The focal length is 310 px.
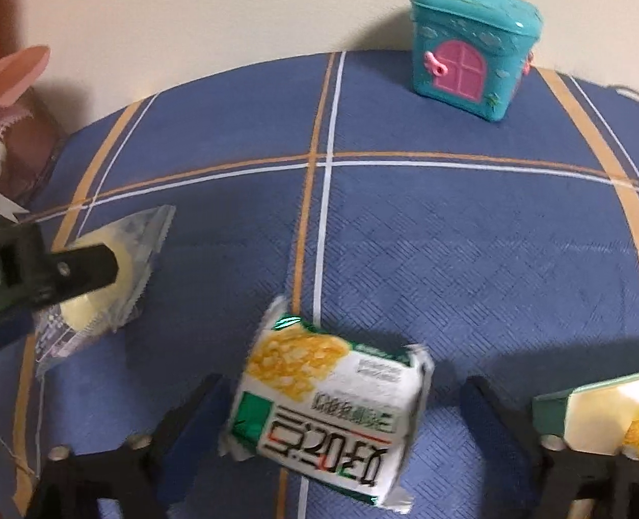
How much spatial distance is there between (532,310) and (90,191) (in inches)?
12.83

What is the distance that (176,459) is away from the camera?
0.067m

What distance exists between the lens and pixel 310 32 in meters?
0.229

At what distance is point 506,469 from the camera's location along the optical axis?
0.061 metres

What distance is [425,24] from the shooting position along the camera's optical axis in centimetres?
14.2

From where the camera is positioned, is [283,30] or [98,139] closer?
[283,30]

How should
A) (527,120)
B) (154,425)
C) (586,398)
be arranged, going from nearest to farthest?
(586,398), (154,425), (527,120)

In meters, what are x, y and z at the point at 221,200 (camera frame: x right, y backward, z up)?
(-0.056, -0.173, 0.035)

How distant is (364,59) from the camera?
9.03 inches

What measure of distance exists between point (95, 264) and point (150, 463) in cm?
8.5

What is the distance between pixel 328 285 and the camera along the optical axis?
0.452 feet

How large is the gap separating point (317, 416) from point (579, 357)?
0.393 feet

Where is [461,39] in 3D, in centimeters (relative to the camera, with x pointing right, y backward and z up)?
(7.9, -13.6, 13.2)

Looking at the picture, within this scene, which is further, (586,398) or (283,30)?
(283,30)

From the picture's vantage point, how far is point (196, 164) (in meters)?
0.194

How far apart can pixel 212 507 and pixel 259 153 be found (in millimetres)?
194

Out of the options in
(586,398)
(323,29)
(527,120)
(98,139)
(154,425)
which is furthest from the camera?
(98,139)

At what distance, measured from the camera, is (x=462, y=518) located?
3.26 inches

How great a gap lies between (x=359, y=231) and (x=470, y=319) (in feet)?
0.213

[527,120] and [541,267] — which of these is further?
[527,120]

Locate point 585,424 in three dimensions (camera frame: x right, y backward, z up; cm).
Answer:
(11.6, -8.5, -7.0)

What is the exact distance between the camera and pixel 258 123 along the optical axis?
0.202 m

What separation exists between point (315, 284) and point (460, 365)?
0.071 m
